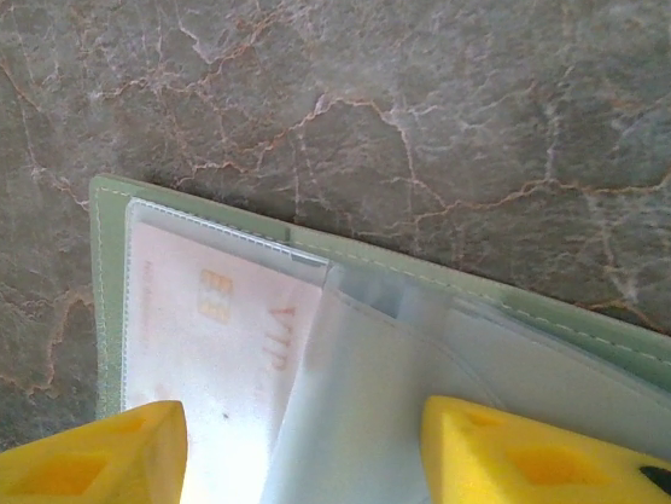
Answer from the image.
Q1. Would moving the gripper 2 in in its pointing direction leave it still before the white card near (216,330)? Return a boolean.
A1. False

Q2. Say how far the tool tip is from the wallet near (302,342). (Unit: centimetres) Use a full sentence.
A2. The wallet near (302,342) lies roughly 1.5 cm from the fingertips.

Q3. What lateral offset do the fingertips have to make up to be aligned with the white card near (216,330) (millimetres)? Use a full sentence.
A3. With respect to the gripper tips, the lateral displacement of the white card near (216,330) is 20 mm left.

